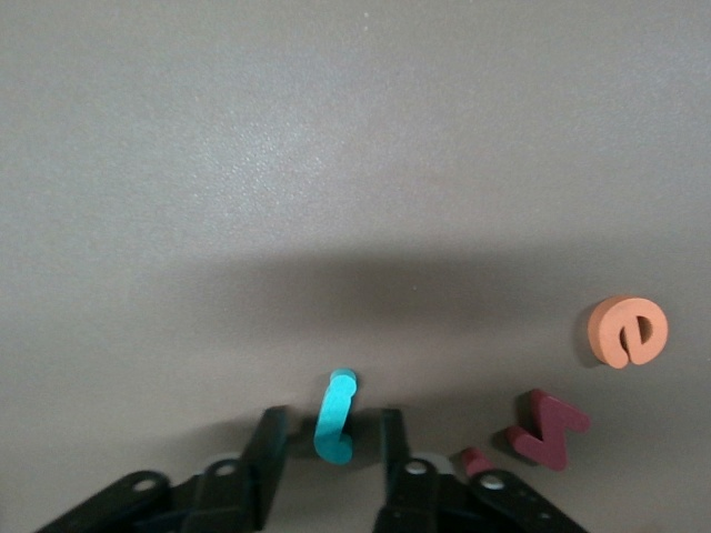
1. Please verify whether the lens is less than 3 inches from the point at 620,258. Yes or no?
no
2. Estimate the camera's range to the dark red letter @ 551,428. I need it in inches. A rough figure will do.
6 inches
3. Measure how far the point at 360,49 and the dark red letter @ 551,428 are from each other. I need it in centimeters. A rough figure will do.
15 centimeters
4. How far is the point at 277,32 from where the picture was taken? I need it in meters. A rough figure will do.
0.14 meters
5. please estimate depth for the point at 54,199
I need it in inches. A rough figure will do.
6 inches
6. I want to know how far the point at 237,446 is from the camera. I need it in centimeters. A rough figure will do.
16 centimeters
